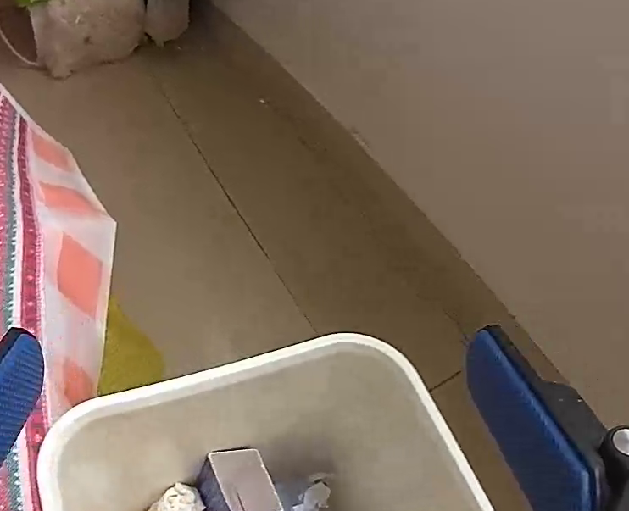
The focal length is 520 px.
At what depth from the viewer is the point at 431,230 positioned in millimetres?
632

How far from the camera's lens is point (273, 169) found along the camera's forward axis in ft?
2.552

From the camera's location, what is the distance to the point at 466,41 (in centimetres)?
49.1

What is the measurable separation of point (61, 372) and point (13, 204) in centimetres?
15.2

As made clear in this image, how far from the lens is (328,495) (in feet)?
1.367

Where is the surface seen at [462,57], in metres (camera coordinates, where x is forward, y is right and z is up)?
(0.504, 0.159, 0.202)

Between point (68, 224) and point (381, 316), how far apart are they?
0.386m

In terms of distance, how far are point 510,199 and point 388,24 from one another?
0.835ft

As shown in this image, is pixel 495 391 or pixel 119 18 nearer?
pixel 495 391

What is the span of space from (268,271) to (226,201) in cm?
13.4

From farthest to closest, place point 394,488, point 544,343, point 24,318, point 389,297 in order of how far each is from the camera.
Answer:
point 389,297, point 544,343, point 394,488, point 24,318

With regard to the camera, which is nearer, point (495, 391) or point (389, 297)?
point (495, 391)

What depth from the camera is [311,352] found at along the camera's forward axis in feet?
1.007

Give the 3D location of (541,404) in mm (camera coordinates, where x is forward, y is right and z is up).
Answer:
(84, 40, -27)

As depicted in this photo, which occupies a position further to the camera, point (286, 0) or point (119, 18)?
point (119, 18)

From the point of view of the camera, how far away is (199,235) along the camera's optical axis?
2.237ft

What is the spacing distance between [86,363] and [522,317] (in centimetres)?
44.3

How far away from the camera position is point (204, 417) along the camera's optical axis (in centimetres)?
31.2

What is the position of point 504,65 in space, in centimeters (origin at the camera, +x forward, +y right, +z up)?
(46.5, 19.1, 17.9)

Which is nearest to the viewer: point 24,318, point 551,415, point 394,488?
point 551,415

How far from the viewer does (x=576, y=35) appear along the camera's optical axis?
38.4 cm

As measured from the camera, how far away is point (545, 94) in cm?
43.7

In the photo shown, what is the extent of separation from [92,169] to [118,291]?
0.777 feet
